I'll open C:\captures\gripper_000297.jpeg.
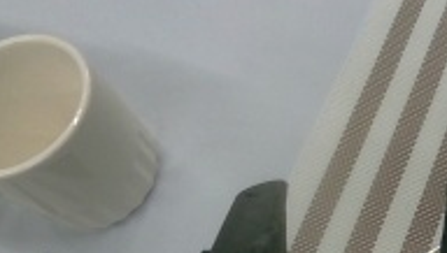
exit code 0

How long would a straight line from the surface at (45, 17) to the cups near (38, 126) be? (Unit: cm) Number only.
10.2
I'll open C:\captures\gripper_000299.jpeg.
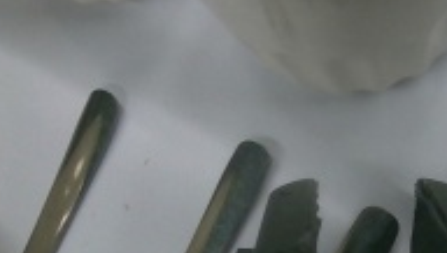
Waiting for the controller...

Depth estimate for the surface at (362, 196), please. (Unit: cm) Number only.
11.2
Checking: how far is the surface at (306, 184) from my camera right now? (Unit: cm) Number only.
11.0
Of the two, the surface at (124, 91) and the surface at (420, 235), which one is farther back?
surface at (124, 91)
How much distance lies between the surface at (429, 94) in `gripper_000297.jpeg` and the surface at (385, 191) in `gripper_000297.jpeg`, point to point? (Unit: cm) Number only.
5.5
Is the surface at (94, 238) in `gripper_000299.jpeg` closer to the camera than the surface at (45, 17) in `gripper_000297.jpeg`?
Yes.
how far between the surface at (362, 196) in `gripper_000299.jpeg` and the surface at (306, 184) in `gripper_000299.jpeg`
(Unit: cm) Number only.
1.4
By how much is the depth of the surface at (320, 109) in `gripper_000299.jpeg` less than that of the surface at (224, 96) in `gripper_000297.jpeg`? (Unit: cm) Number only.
14.8
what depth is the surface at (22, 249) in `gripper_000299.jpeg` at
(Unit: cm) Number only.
14.2
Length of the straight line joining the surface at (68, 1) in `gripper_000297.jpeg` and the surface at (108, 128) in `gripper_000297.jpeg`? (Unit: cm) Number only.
15.0
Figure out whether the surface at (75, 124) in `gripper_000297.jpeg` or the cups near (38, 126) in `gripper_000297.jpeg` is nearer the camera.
surface at (75, 124) in `gripper_000297.jpeg`
